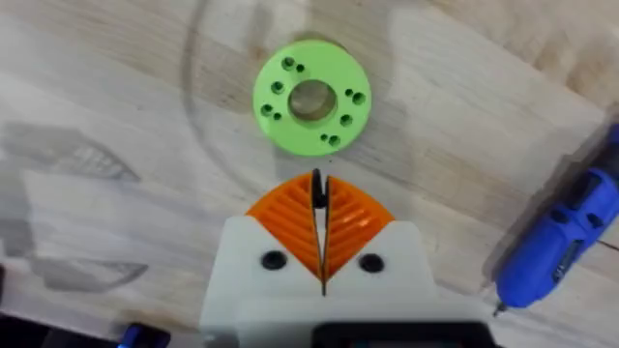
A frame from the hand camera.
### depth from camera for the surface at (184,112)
Roughly 28.3 centimeters from the viewpoint.

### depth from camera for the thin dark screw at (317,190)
Roughly 18.6 centimeters from the viewpoint.

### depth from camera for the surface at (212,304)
Roughly 12.3 centimeters from the viewpoint.

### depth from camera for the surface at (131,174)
Roughly 30.6 centimeters from the viewpoint.

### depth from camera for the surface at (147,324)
Roughly 39.1 centimeters from the viewpoint.

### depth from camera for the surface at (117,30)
Roughly 25.2 centimeters from the viewpoint.

